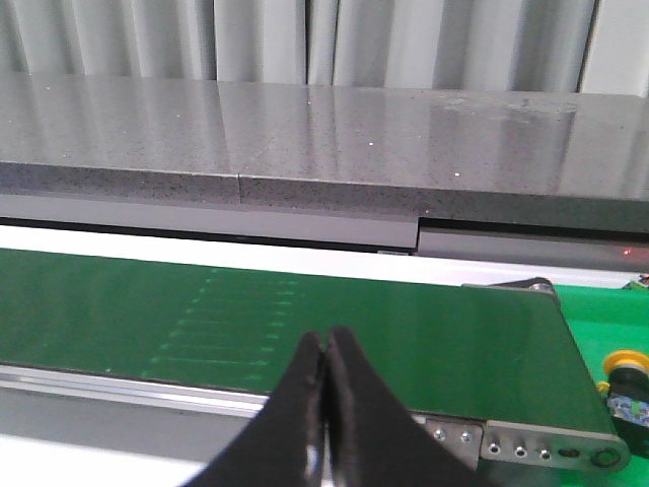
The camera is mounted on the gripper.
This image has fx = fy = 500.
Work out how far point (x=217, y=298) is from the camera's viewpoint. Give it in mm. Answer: roughly 416mm
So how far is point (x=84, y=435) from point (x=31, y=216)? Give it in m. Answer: roughly 0.419m
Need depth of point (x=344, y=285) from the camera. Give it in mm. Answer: roughly 433mm
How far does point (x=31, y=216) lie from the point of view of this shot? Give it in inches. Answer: roughly 27.2in
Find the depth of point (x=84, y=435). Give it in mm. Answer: roughly 380mm
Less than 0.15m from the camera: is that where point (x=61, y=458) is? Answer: nope
